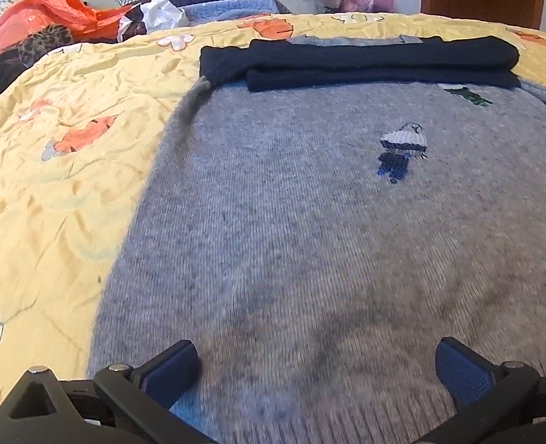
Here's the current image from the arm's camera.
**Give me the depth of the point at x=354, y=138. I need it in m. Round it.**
0.26

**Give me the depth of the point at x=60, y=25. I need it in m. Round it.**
0.69

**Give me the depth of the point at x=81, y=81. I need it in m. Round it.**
0.46

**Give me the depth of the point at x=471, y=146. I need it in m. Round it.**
0.24

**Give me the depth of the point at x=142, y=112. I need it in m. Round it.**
0.33

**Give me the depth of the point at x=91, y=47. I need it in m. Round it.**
0.59

